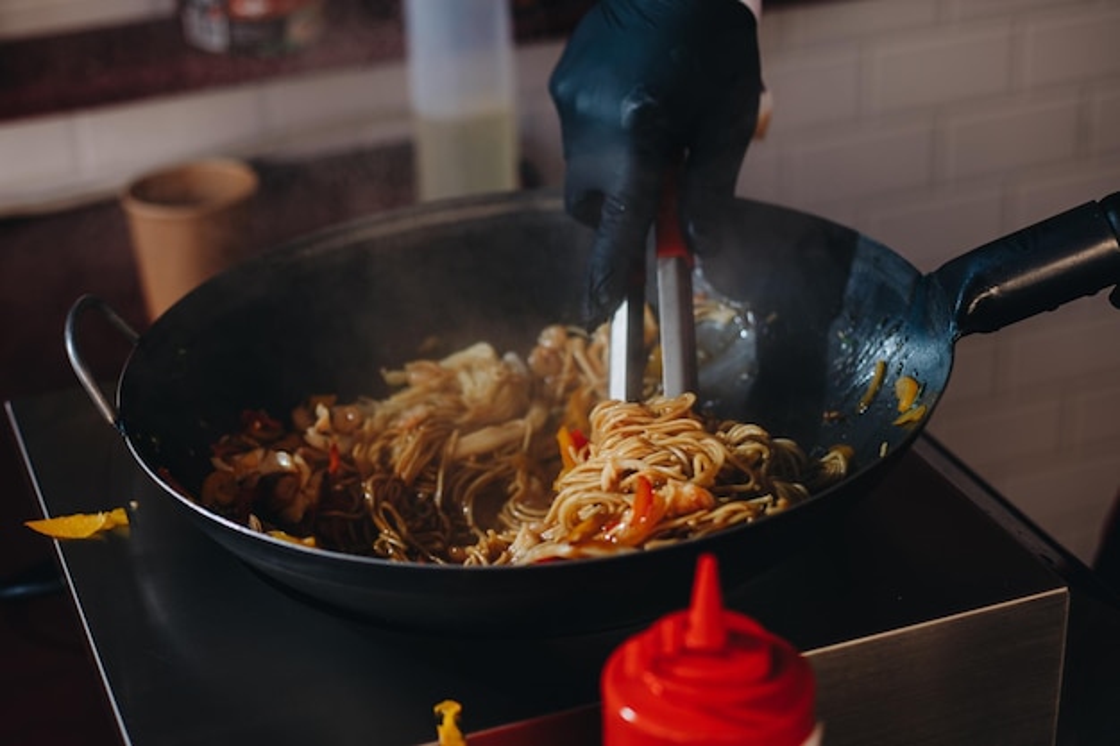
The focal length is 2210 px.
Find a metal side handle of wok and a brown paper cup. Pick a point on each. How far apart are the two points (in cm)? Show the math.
Metal side handle of wok: at (77, 356), depth ≈ 91.4 cm
Brown paper cup: at (188, 226), depth ≈ 126.2 cm
Offset across the image ≈ 7.8 cm
Depth offset = 126.2 − 91.4 = 34.8 cm
Total distance = √(offset across the image² + depth offset²) = √(7.8² + 34.8²) = 35.7 cm
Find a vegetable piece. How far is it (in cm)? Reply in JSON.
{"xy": [79, 525], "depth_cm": 93.0}
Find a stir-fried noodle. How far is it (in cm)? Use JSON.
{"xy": [507, 466], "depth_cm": 101.7}
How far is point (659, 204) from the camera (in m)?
0.997
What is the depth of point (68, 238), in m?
1.404
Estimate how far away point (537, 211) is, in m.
1.080
